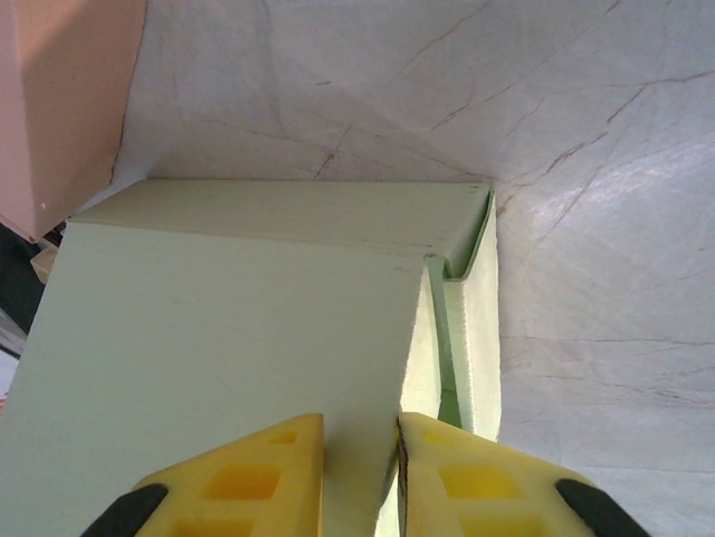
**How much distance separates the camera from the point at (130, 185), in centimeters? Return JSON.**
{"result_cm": 20.0}

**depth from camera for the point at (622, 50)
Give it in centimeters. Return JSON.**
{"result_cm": 8.6}

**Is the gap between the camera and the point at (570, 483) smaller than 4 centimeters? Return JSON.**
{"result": false}

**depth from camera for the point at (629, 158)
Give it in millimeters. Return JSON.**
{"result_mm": 100}

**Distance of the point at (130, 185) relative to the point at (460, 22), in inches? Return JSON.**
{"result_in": 6.5}

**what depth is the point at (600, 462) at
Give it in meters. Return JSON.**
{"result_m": 0.198}

